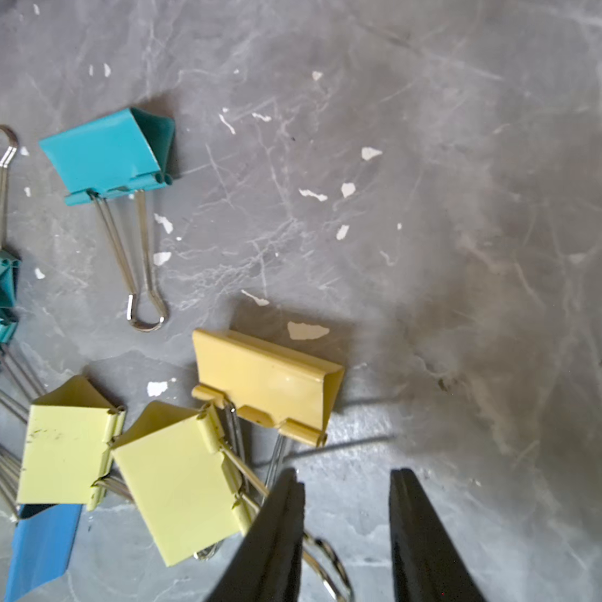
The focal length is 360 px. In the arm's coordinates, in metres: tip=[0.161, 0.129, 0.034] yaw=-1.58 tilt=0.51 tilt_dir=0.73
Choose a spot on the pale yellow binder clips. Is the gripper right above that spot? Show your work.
Pale yellow binder clips: at (182, 482)
Where the gripper would land: (376, 427)
Offset right in the image ≈ -0.063 m
Offset up in the image ≈ -0.018 m
Image right, in the arm's axes = (cos(yaw), sin(yaw)) = (cos(-1.58), sin(-1.58)) = (-0.009, -1.000)
Image up, in the arm's axes = (-sin(yaw), cos(yaw)) = (1.000, -0.009)
Move = offset right * image right + offset up * image up = -0.063 * (-0.009, -1.000) + (-0.018) * (1.000, -0.009) = (-0.017, 0.063) m
Target = tip + move = (0.161, 0.129) + (-0.017, 0.063) = (0.144, 0.192) m
Distance to move = sqrt((-0.017)^2 + 0.063^2) = 0.065 m
Lined up (within 0.02 m)? 0.065 >= 0.02, so no
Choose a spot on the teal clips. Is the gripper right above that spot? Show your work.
Teal clips: at (109, 150)
Where the gripper would land: (376, 427)
Offset right in the image ≈ -0.101 m
Offset up in the image ≈ 0.092 m
Image right, in the arm's axes = (cos(yaw), sin(yaw)) = (cos(-1.58), sin(-1.58)) = (-0.009, -1.000)
Image up, in the arm's axes = (-sin(yaw), cos(yaw)) = (1.000, -0.009)
Move = offset right * image right + offset up * image up = -0.101 * (-0.009, -1.000) + 0.092 * (1.000, -0.009) = (0.093, 0.100) m
Target = tip + move = (0.161, 0.129) + (0.093, 0.100) = (0.254, 0.229) m
Distance to move = sqrt(0.093^2 + 0.100^2) = 0.137 m
Lined up (within 0.02 m)? 0.137 >= 0.02, so no
